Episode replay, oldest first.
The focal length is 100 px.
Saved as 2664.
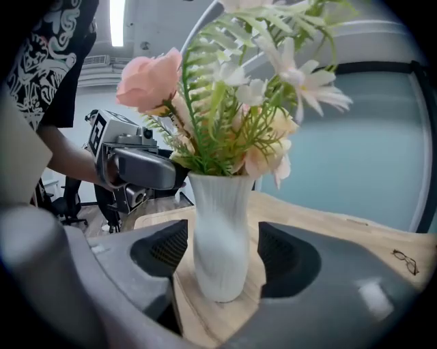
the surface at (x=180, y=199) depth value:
246.6 cm
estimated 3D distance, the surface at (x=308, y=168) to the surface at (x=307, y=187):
16.1 cm
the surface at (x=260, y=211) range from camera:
48.8 cm
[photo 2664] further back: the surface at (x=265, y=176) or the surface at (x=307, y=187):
the surface at (x=265, y=176)
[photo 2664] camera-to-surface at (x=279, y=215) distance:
44.2 cm
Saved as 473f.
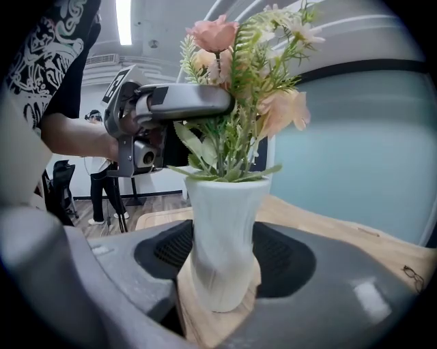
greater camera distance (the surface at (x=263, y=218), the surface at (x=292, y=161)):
the surface at (x=292, y=161)
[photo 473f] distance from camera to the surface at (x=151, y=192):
230.7 cm
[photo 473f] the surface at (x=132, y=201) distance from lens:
183.5 cm
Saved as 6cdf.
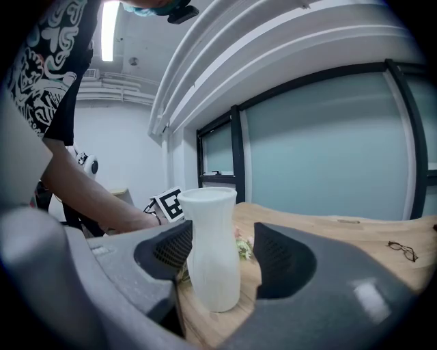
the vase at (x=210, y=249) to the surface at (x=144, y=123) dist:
307.1 cm
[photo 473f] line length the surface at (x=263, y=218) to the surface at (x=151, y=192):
270.4 cm
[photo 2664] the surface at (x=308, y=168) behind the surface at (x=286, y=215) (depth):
28.2 cm
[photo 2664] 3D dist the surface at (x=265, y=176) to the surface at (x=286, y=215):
69.3 cm
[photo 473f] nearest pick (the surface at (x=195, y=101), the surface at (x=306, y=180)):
the surface at (x=195, y=101)
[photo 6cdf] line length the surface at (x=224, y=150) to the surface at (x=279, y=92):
97.5 cm
